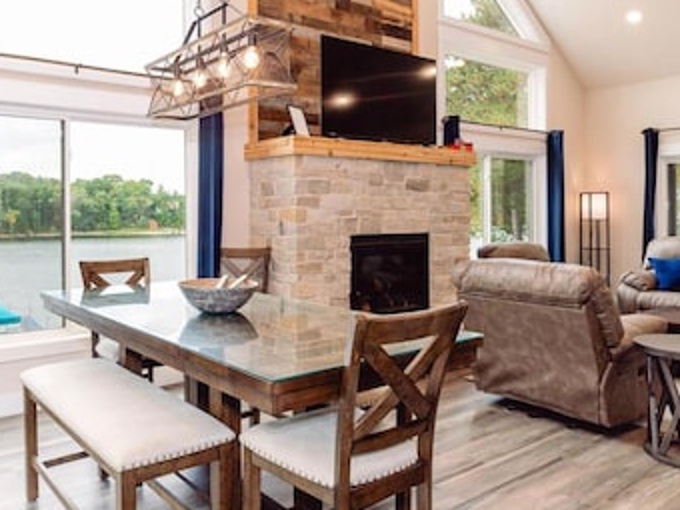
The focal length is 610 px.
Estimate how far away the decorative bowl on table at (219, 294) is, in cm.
255.5
